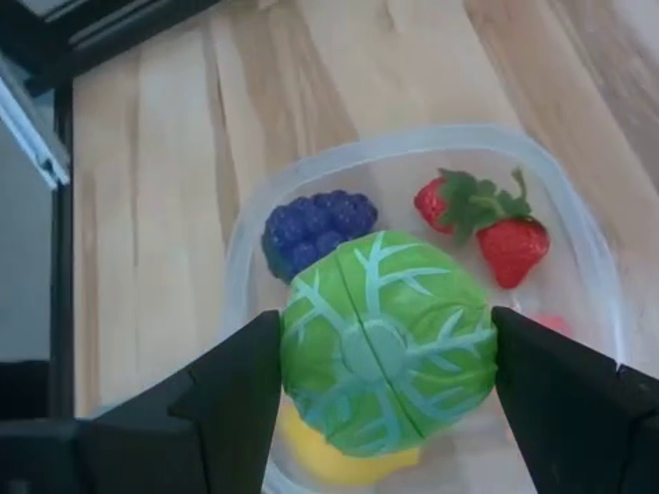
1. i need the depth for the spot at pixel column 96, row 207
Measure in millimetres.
341 millimetres
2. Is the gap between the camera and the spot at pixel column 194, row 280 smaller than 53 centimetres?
Yes
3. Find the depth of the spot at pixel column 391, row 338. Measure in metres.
0.087 metres
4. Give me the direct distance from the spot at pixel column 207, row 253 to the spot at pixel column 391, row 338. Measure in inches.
8.8 inches
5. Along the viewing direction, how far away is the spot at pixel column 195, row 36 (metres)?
0.362 metres
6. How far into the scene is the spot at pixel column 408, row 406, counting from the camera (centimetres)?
9.0 centimetres
